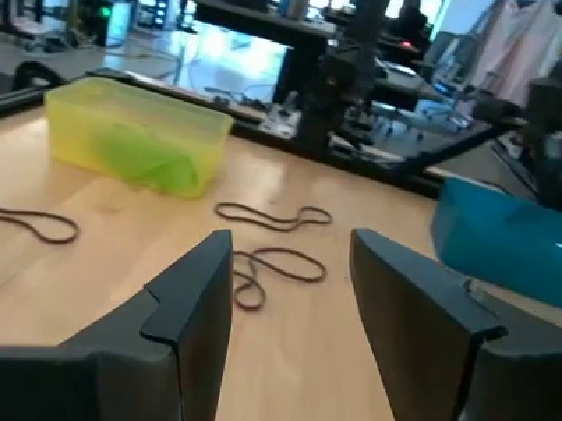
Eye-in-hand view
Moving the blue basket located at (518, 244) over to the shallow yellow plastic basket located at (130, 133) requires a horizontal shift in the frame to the left.
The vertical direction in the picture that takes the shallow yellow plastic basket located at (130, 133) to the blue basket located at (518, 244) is down.
